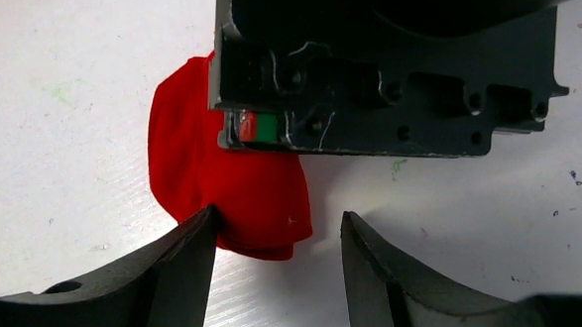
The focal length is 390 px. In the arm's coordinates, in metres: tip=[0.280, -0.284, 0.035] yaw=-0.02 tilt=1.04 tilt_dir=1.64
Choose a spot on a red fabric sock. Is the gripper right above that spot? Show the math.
Red fabric sock: at (258, 189)
Going straight down, the gripper lands at: (279, 218)
Error right in the image ≈ -0.005 m
Error up in the image ≈ 0.010 m
Image right, in the arm's axes = (cos(yaw), sin(yaw)) = (cos(-0.02), sin(-0.02)) = (1.000, -0.020)
Image up, in the arm's axes = (-sin(yaw), cos(yaw)) = (0.020, 1.000)
Move = error right × image right + error up × image up = -0.005 × (1.000, -0.020) + 0.010 × (0.020, 1.000) = (-0.005, 0.010) m
Target = tip + move = (0.280, -0.284) + (-0.005, 0.010) = (0.275, -0.274) m
Length of the move = √((-0.005)² + 0.010²) = 0.011 m
Lined up (within 0.02 m)? 0.011 < 0.02, so yes
